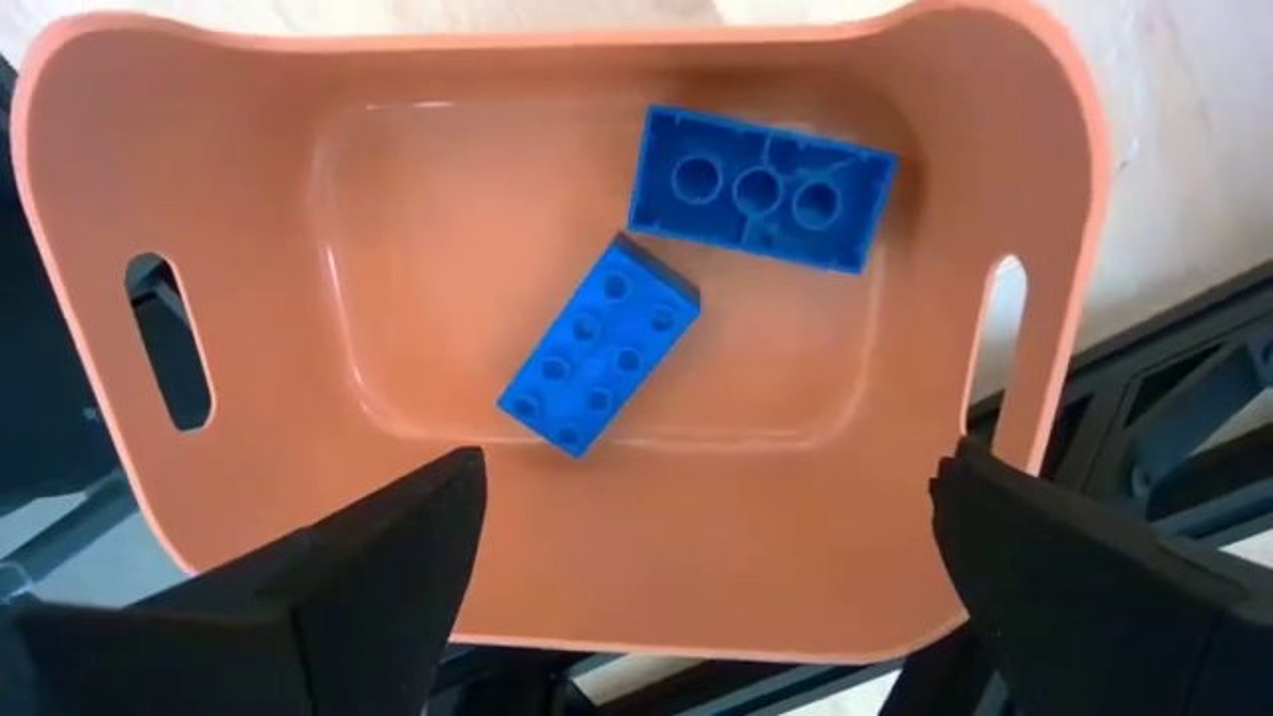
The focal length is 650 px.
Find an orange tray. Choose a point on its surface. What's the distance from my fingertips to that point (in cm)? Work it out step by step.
Where the fingertips would meet: at (703, 471), depth ~ 10.9 cm
Orange tray: at (599, 567), depth ~ 18.0 cm
Forward = object depth - fingertip depth = 18.0 - 10.9 = 7.1 cm
Right of the fingertips ~ -2.2 cm
Down from the fingertips ~ 3.9 cm
Straight-line distance = sqrt(forward**2 + right**2 + down**2) = sqrt(7.1**2 + (-2.2)**2 + 3.9**2) = 8.4 cm
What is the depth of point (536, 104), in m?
0.180
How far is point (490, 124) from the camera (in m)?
0.183
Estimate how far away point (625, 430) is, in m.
0.213
